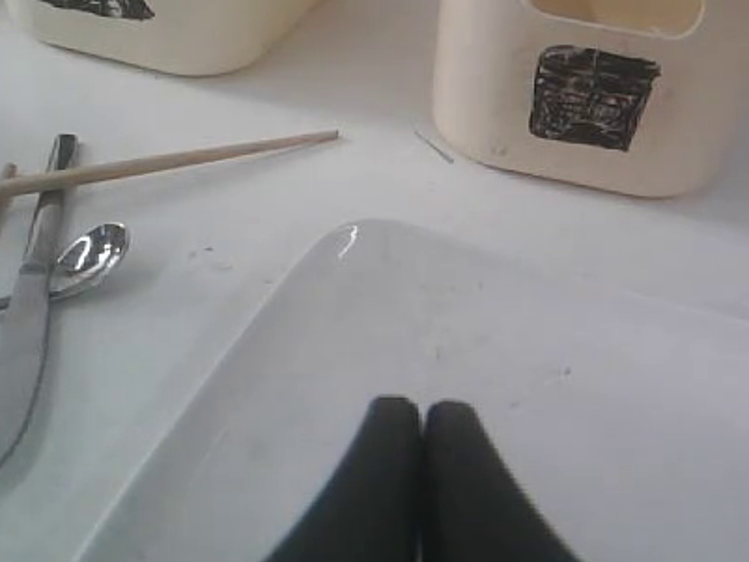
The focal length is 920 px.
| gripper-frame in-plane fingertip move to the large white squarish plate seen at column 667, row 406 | 4 inches right / 5 inches down |
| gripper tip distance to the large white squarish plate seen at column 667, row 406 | 10 inches |
